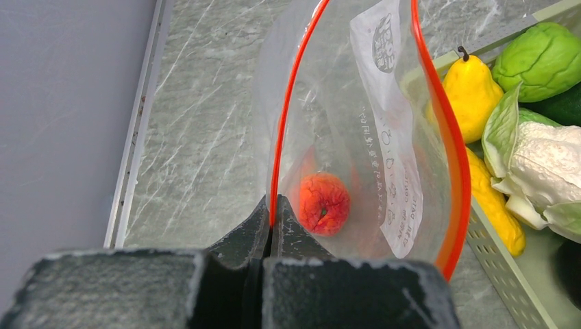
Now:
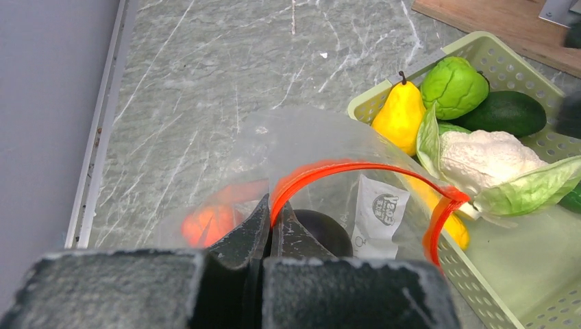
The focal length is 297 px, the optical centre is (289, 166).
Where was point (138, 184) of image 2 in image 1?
[176, 155]
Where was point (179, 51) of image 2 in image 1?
[221, 17]
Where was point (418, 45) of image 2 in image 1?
[495, 11]
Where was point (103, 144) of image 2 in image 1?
[146, 114]
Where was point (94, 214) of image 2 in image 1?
[136, 182]
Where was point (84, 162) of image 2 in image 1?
[129, 129]
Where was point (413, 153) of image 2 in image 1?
[471, 145]
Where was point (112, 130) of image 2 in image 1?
[153, 100]
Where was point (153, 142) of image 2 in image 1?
[192, 114]
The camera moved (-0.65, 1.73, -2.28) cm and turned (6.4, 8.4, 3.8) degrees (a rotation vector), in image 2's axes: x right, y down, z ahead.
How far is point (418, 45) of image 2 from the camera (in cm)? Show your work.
Match in image 1: (495, 11)
Lens distortion: small
Corrected for the turn = (495, 11) rotated by (-6.4, -8.4, -3.8) degrees = (420, 51)
Disparity in y = 51 - 45 = 6 px, too small to triangulate
Depth by eye ≈ 45.3 cm
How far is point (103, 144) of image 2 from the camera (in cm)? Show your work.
Match in image 1: (146, 114)
Lens distortion: small
Corrected for the turn = (146, 114) rotated by (-6.4, -8.4, -3.8) degrees = (88, 156)
Disparity in x = 88 - 103 = -15 px
Pixels from centre = 88 - 289 = -201 px
Depth = (focal length · move right - pixels from centre · move ahead) / disparity = (297 · (-0.65) - (-201) · (-2.28)) / (-15) = (-193.05 - 458.28) / (-15) = -651.33 / (-15) = 43.4 cm
